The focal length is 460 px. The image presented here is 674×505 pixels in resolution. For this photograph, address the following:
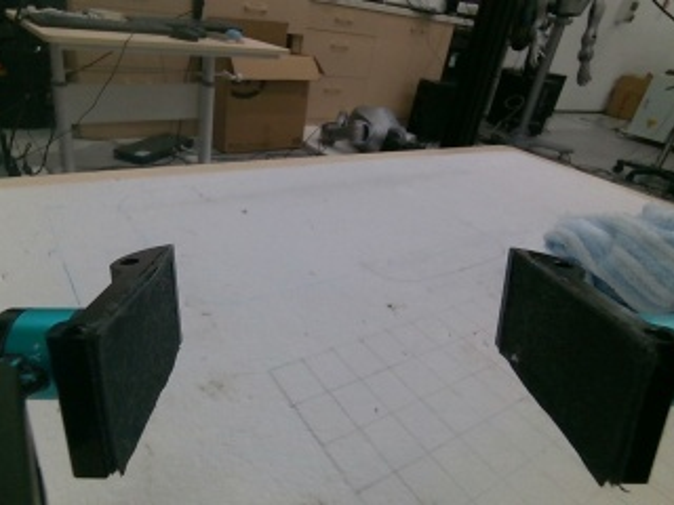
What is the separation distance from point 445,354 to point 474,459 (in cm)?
6.9

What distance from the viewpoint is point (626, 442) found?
0.068 meters

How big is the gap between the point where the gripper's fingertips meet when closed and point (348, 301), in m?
0.180

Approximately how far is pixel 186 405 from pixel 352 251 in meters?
0.186

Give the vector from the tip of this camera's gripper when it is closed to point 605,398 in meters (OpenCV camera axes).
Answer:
(0.041, 0.014, -0.042)

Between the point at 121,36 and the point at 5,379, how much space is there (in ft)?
5.449

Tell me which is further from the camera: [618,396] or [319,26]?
[319,26]

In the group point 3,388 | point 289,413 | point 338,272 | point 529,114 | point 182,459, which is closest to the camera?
point 3,388

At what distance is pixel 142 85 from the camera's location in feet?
5.838

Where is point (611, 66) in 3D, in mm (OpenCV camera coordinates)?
(2460, -1680, 4330)

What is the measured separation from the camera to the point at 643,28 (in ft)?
13.673

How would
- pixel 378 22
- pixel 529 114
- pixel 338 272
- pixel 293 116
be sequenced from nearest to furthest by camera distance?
pixel 338 272, pixel 293 116, pixel 378 22, pixel 529 114

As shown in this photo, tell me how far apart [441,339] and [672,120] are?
438.1 cm

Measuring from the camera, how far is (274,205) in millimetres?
403

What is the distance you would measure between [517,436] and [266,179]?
32.3 centimetres

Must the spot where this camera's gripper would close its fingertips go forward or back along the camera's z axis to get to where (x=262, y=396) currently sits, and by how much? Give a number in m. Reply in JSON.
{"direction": "forward", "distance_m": 0.096}

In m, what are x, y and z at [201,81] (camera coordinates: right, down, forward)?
(-0.572, -0.722, 1.875)

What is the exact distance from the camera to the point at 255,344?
0.791 feet

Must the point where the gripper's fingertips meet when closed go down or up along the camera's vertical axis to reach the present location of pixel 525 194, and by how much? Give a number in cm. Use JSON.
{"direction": "up", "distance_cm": 7.5}

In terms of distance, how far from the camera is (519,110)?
360.5cm

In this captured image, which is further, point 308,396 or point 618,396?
point 308,396

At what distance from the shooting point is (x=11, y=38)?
207.6cm

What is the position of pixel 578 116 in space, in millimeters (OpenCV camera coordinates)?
(2279, -1293, 4549)

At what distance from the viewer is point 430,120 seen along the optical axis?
3.112 m

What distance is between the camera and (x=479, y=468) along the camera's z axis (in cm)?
19.9

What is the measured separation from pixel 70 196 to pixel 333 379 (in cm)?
26.9

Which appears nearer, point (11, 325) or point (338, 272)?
point (11, 325)
